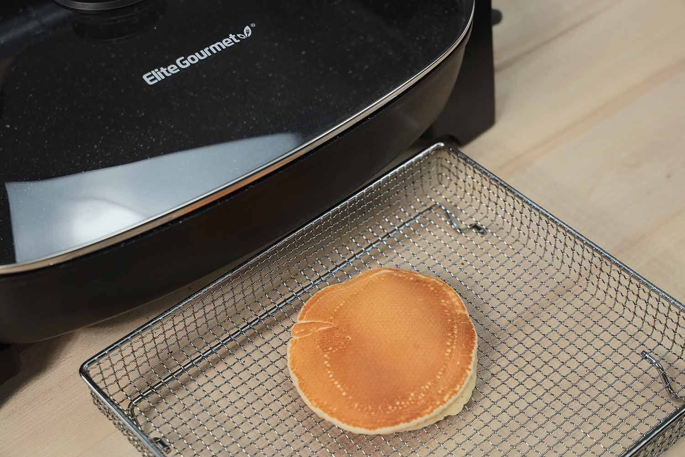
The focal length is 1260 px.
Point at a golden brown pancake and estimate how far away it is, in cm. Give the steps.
Pixel: (383, 351)
Opposite edges: (287, 359), (475, 344)
Size in pixels = √((475 - 287)² + (359 - 344)²) = 189 px
True size ≈ 10.3 cm
Depth = focal length × true size / size in pixels = 1260 × 10.3 / 189 = 68.7 cm
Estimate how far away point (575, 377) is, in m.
0.701
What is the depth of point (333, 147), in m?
0.688
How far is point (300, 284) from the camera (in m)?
0.767
